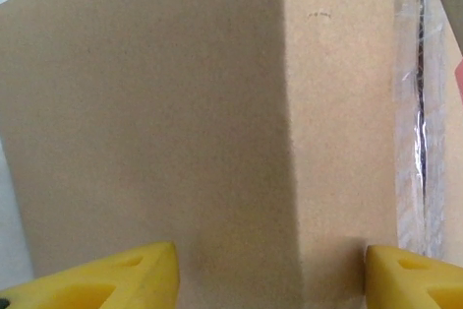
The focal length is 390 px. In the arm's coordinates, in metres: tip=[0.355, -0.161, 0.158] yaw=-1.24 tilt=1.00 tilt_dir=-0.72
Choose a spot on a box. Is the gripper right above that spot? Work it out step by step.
Box: pixel (204, 91)
Spot straight below the gripper: (270, 262)
Error right in the image ~ -0.018 m
Error up in the image ~ 0.041 m
Image right, in the arm's axes = (cos(yaw), sin(yaw)) = (cos(-1.24), sin(-1.24)) = (0.325, -0.946)
Image up, in the arm's axes = (-sin(yaw), cos(yaw)) = (0.946, 0.325)
Move = error right * image right + error up * image up = -0.018 * (0.325, -0.946) + 0.041 * (0.946, 0.325) = (0.033, 0.030) m
Goal = tip + move = (0.355, -0.161) + (0.033, 0.030) = (0.388, -0.131) m
Length of the move = sqrt(0.033**2 + 0.030**2) = 0.045 m
Lined up (within 0.02 m)? 0.045 >= 0.02, so no
